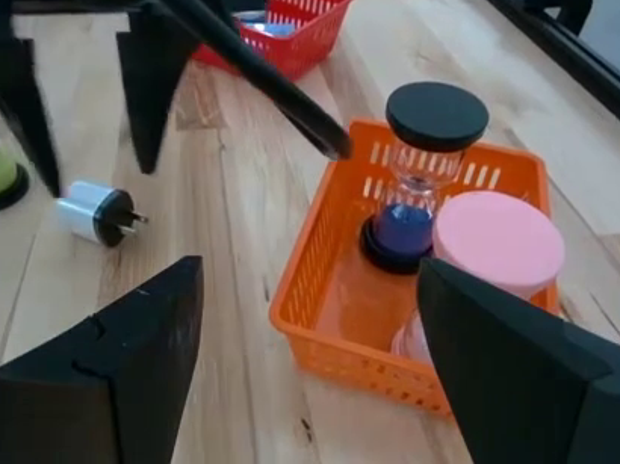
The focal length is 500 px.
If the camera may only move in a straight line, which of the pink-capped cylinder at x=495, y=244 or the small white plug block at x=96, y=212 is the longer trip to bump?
the small white plug block
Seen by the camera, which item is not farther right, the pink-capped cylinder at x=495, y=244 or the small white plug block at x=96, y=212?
the small white plug block
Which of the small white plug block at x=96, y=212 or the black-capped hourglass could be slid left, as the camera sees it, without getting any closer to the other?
the small white plug block
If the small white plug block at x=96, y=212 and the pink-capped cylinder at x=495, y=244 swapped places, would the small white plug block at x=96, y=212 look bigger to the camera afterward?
yes
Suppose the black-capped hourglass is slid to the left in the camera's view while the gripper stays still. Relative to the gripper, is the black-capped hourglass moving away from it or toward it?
toward it
